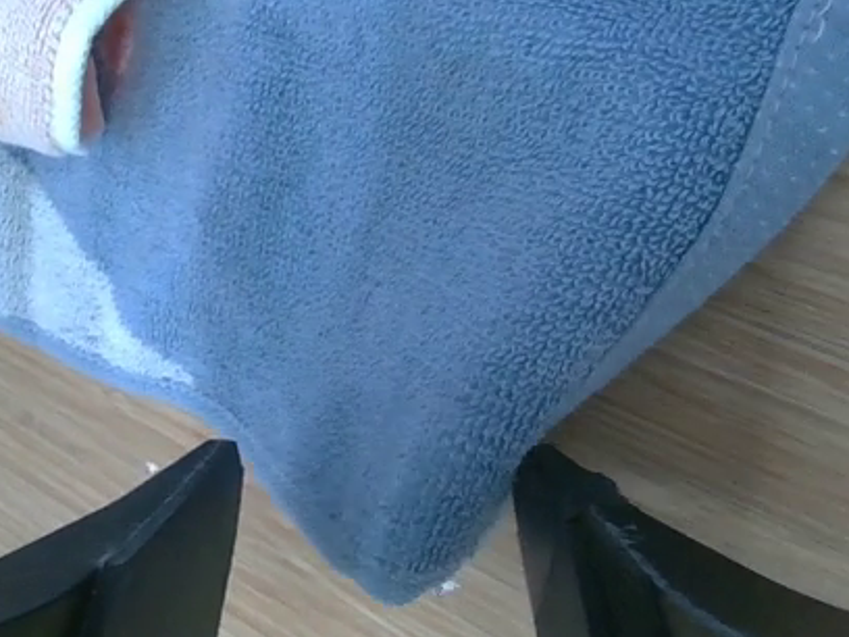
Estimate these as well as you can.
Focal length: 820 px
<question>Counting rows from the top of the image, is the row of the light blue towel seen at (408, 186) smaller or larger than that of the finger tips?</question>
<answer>The row number is smaller for the light blue towel seen at (408, 186).</answer>
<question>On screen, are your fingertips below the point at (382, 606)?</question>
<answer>No.</answer>
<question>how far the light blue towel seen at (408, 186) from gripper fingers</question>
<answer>I'd put it at 0.049 meters.</answer>
